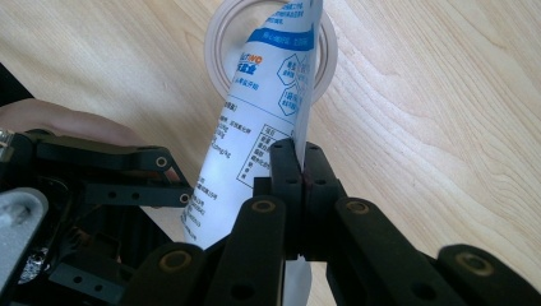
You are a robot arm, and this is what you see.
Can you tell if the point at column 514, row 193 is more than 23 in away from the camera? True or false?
False.
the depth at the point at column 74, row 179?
0.124 m.
